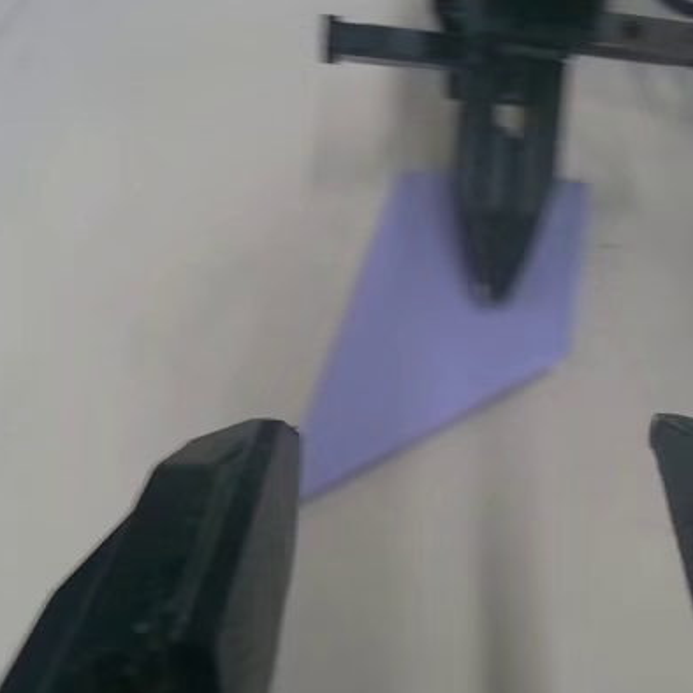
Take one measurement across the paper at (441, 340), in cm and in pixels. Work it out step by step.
Real size ≈ 6.7 cm
Endpoints: (349, 305), (535, 377)
Size in pixels = √((535 − 349)² + (377 − 305)²) = 199 px
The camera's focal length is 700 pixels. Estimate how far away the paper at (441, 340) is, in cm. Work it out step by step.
Distance from the camera = focal length × real size / size in pixels = 700 × 6.7 / 199 = 23.6 cm
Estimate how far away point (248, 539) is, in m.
0.067
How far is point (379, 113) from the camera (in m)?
0.291
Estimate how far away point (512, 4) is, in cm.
19.2
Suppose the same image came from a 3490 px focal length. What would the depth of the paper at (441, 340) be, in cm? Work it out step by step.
Distance from the camera = focal length × real size / size in pixels = 3490 × 6.7 / 199 = 117.5 cm
